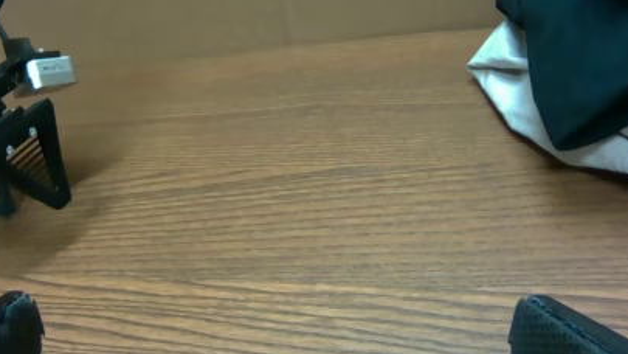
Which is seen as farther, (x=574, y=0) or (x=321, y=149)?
(x=321, y=149)

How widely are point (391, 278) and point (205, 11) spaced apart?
0.429m

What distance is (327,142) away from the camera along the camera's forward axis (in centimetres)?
44.6

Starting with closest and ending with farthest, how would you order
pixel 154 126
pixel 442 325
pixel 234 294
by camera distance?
pixel 442 325 → pixel 234 294 → pixel 154 126

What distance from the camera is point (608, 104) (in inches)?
11.75

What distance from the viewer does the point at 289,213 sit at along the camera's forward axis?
0.380 metres

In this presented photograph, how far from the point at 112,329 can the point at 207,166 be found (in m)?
0.167

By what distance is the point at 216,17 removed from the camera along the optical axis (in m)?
0.607

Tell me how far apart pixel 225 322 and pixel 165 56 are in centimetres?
44.4

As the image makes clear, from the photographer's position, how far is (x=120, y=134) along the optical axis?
51.0 centimetres

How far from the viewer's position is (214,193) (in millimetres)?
410

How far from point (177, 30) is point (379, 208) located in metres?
0.396

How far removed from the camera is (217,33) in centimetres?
62.1

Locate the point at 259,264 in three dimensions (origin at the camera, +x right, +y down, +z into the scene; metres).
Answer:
(-0.037, 0.058, 0.342)

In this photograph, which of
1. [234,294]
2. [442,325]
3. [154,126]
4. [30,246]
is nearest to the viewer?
[442,325]

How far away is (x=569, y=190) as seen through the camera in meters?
0.360

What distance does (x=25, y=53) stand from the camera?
1.258ft

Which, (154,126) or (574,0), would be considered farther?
(154,126)

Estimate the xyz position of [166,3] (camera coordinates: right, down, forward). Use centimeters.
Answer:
(-18.4, -21.6, 60.0)

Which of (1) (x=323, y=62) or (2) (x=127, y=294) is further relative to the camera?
(1) (x=323, y=62)

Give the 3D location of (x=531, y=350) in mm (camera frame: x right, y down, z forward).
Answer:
(38, 30, 95)

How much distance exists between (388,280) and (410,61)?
0.302 metres

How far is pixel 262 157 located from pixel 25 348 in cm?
35.6
